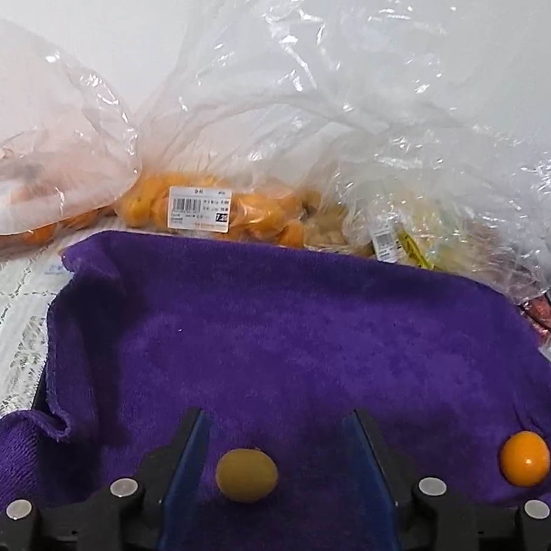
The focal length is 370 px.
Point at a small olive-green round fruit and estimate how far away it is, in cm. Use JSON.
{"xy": [247, 473], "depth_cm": 14.1}
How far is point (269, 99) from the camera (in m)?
0.138
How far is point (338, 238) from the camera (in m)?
0.290
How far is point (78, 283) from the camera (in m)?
0.165
